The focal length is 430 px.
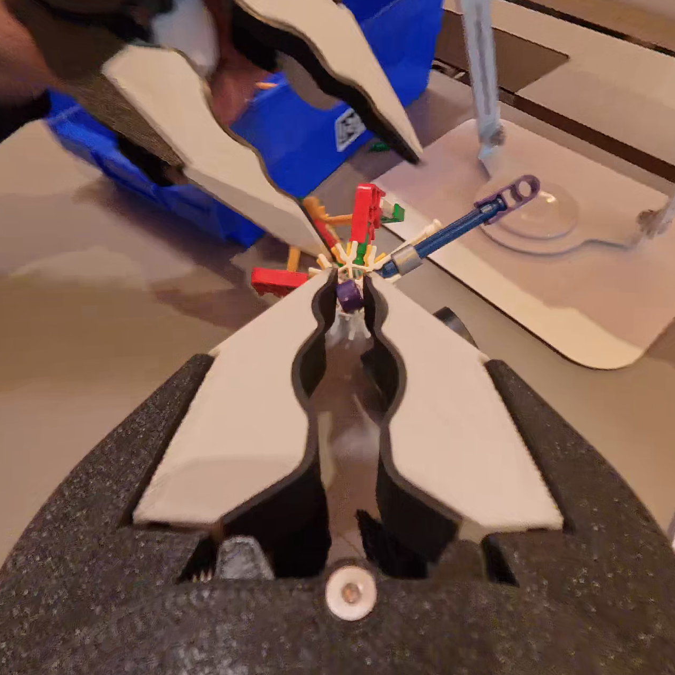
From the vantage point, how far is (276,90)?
0.250 meters

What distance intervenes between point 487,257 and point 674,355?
124 millimetres

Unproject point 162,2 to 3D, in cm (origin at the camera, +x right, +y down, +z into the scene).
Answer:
(-6.3, -12.2, 15.1)

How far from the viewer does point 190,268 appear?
1.050 feet

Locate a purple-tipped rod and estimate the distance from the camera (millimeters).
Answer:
(348, 295), 140 millimeters

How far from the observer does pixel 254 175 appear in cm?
15.8

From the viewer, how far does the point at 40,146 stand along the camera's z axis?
0.425 meters

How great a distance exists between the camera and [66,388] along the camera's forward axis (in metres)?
0.276

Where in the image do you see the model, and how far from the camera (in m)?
(352, 253), 0.162 m

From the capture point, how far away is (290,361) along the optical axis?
3.71 inches

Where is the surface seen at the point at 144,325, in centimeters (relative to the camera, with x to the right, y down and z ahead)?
(-13.1, -1.0, 29.7)

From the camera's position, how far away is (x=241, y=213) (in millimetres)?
164

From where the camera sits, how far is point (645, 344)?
246mm

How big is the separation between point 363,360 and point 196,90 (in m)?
0.146

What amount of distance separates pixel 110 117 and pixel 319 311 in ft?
0.345

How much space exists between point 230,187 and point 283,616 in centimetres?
14.2

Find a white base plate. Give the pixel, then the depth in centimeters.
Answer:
(589,278), 27.5 centimeters

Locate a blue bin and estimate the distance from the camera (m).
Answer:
(396, 30), 0.316 m
